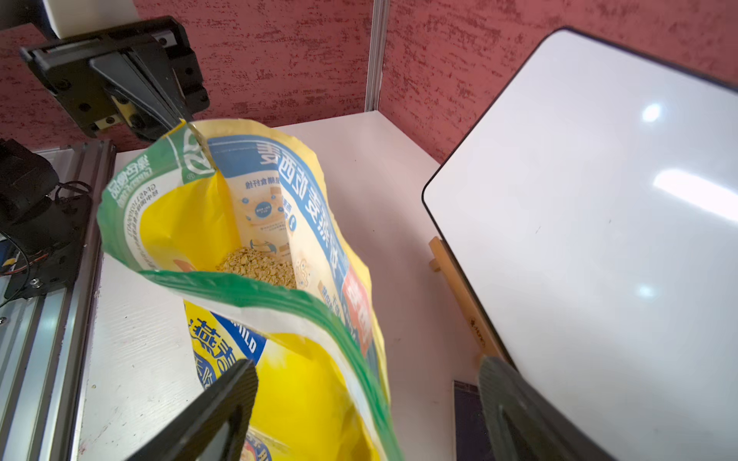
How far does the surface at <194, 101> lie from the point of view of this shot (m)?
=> It's 0.246 m away.
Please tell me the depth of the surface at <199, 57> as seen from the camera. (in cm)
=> It's about 60.3 cm away.
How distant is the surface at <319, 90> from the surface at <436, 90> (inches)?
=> About 14.0 in.
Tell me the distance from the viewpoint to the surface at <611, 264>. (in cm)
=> Around 25.3 cm.
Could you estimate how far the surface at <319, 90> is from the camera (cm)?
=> Maybe 79.2 cm.
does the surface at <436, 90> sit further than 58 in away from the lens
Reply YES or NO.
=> NO
